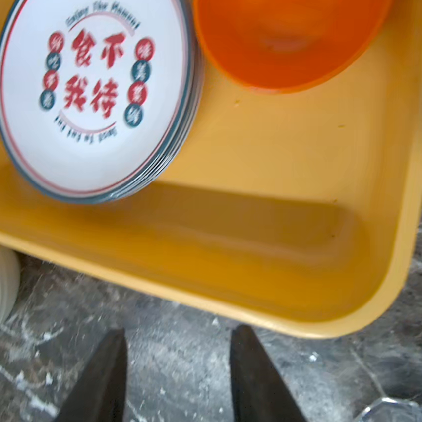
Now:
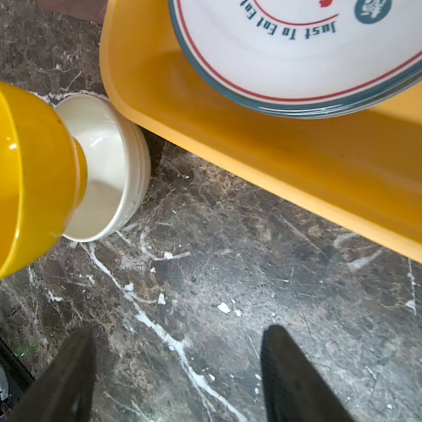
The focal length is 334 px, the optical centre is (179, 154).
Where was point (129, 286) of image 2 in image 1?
[20, 375]
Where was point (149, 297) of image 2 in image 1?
[38, 381]
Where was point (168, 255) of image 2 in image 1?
[47, 335]
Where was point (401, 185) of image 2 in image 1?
[186, 234]
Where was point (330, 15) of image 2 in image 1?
[111, 123]
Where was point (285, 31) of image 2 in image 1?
[86, 138]
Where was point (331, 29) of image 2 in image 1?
[113, 133]
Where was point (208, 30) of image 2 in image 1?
[33, 144]
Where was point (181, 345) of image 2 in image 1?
hidden
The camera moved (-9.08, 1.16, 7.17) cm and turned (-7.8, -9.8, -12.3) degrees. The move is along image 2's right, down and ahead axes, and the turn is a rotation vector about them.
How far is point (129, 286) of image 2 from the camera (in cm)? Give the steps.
In image 1: (20, 375)
Lens distortion: small, but non-square pixels can throw off triangulation
Depth by eye: about 32.7 cm
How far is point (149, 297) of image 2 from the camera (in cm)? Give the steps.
In image 1: (38, 381)
Lens distortion: small, but non-square pixels can throw off triangulation
Depth by eye: about 31.4 cm
